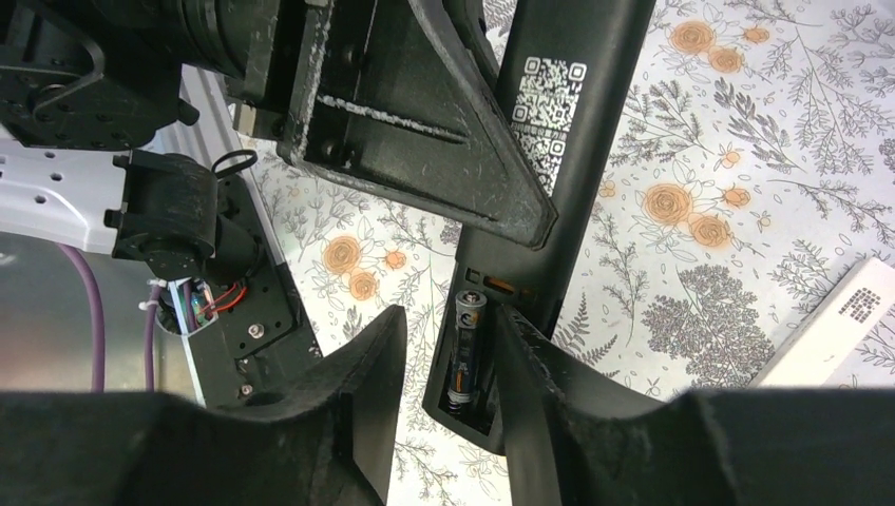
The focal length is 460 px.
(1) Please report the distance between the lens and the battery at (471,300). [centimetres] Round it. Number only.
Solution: 15
